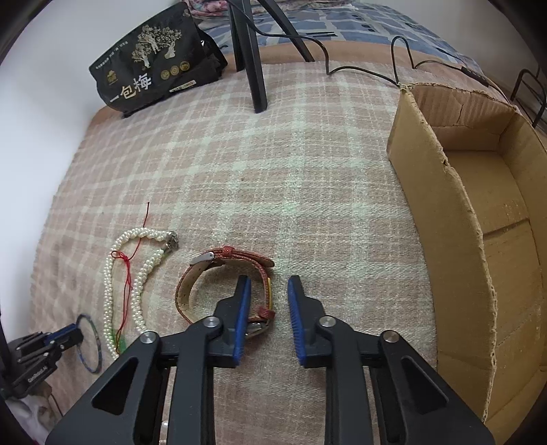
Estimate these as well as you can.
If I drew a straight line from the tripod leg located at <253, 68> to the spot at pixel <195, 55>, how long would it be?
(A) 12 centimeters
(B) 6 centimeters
A
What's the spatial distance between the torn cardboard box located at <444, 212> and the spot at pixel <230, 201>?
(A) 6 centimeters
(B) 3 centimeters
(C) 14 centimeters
C
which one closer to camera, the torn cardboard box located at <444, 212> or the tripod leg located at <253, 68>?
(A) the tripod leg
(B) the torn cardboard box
B
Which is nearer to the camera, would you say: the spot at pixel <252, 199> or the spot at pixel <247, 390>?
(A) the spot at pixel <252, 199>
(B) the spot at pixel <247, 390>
B
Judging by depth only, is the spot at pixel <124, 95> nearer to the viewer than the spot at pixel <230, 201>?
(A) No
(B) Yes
A
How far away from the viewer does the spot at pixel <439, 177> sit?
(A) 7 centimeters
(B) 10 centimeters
A
